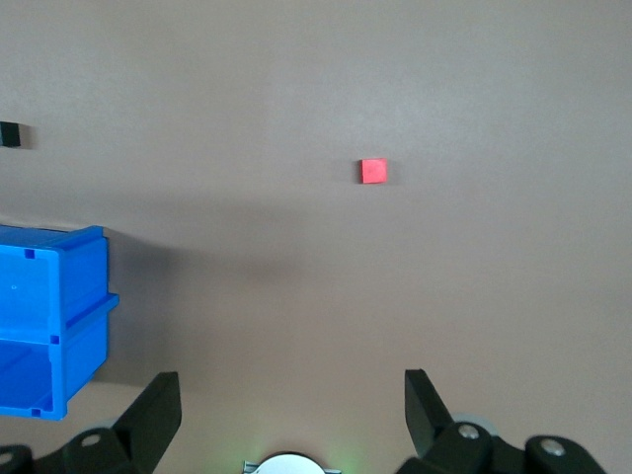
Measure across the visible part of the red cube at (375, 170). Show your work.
Physical size ~ 4.2 cm
Edges: (359, 172), (388, 170)
Size in the image = sqrt((388 - 359)**2 + (172 - 170)**2) = 29 px
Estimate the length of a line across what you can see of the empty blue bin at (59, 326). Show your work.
Physical size ~ 27.0 cm
Edges: (59, 231), (59, 420)
Size in the image = 420 - 231 = 189 px
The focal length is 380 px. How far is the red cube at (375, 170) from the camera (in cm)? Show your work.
Distance = focal length * physical size / size in the image = 380 * 4.2 / 29 = 55.0 cm
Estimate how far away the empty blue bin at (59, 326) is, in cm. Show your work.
Distance = focal length * physical size / size in the image = 380 * 27.0 / 189 = 54.3 cm
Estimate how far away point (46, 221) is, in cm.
62.5
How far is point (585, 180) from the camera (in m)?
0.58
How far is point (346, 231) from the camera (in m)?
0.61
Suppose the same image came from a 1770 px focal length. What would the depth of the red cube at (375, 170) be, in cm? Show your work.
Distance = focal length * physical size / size in the image = 1770 * 4.2 / 29 = 256.3 cm
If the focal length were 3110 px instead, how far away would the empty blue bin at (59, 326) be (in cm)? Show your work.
Distance = focal length * physical size / size in the image = 3110 * 27.0 / 189 = 444.3 cm
